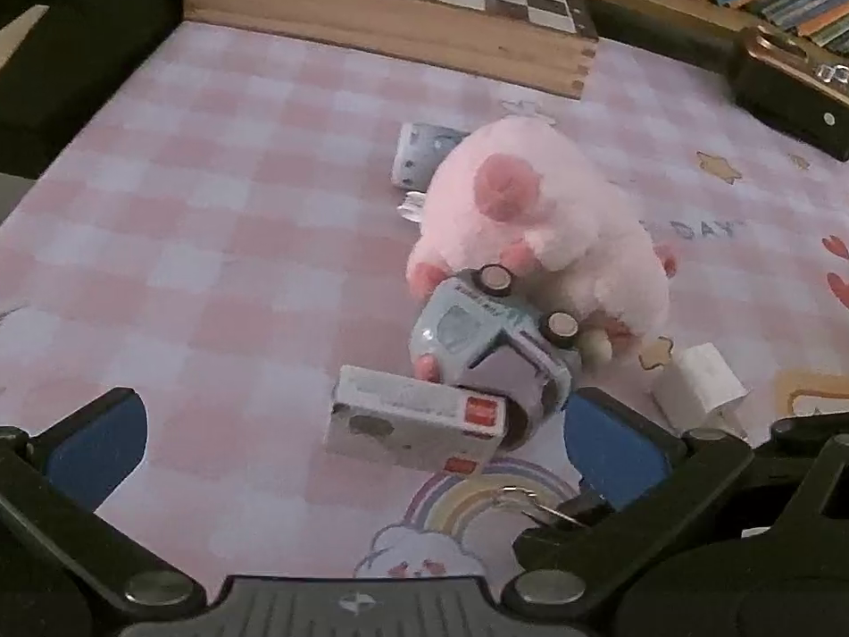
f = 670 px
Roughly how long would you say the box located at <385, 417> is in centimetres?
5.5cm

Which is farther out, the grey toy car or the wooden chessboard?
The wooden chessboard

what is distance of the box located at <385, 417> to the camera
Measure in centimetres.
20.3cm

